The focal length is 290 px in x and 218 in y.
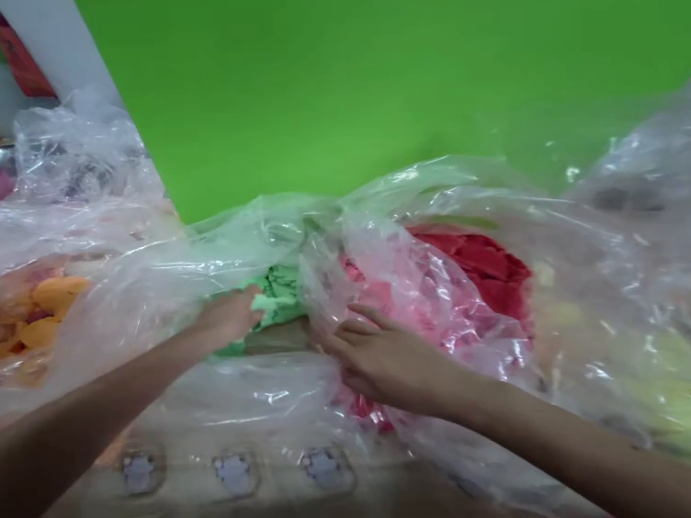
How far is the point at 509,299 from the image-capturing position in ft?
1.383

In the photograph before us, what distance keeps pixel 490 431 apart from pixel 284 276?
30.0 cm

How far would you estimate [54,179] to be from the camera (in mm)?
440

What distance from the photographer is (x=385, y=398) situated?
9.40 inches

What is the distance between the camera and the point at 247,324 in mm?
303

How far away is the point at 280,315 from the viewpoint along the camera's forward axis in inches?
15.53

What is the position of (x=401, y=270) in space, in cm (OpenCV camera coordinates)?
(4.9, 1.6, 32.1)

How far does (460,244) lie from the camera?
48.5 cm

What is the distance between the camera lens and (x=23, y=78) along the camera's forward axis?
83.4 centimetres

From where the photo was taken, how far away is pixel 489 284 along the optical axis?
42.8 cm

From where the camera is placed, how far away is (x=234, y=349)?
0.355 metres

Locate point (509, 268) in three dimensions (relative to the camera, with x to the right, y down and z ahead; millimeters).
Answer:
(198, 17, 468)

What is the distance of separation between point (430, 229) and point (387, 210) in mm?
200

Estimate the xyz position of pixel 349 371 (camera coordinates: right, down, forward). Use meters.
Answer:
(0.001, 0.129, 0.259)
